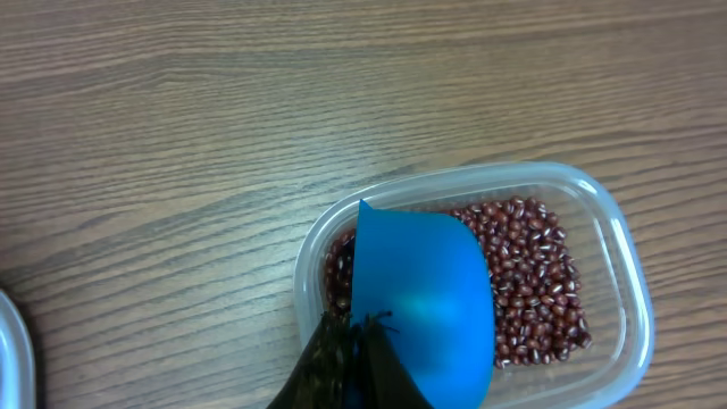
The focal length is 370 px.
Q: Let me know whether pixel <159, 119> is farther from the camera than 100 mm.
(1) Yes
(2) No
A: 1
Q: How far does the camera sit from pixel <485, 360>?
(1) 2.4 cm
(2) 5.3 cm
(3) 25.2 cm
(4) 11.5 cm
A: 4
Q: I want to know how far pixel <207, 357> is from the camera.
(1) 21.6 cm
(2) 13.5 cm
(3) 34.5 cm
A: 1
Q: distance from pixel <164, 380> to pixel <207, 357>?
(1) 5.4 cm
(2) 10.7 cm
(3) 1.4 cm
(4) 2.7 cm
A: 4
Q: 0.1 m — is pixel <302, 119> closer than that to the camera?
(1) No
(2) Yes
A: 1
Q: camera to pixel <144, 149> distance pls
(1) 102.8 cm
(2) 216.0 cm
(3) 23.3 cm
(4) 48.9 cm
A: 3
